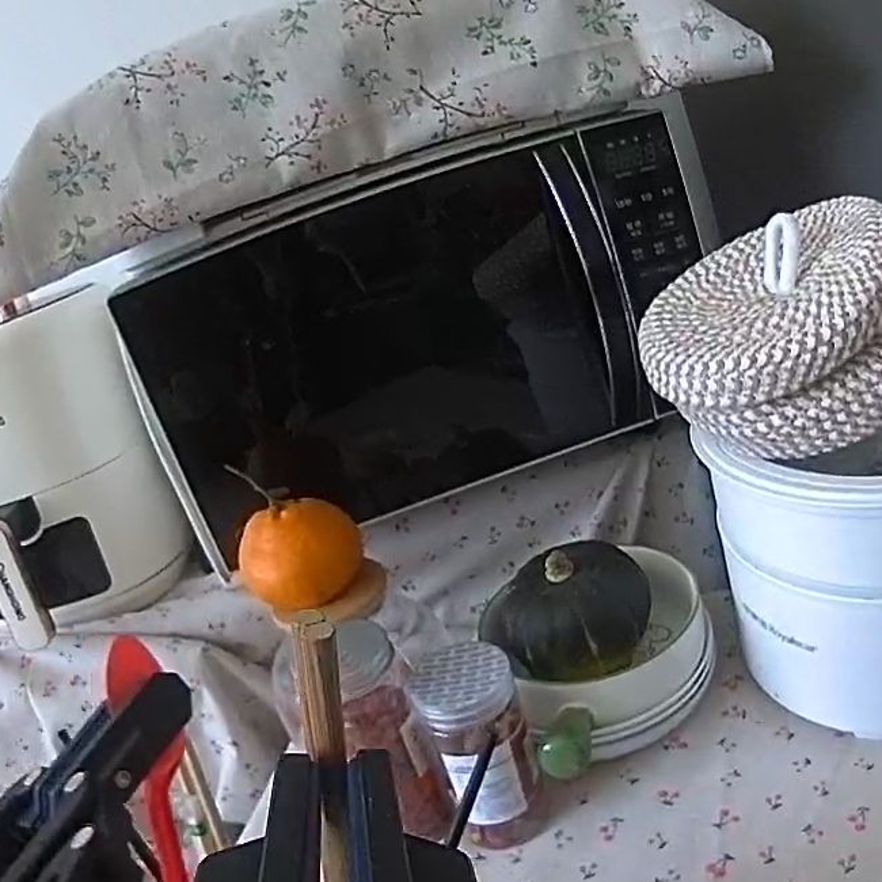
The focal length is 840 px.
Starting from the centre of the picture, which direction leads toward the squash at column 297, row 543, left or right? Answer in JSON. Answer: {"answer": "left"}
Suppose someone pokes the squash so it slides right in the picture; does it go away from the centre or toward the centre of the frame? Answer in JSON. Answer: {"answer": "toward the centre"}
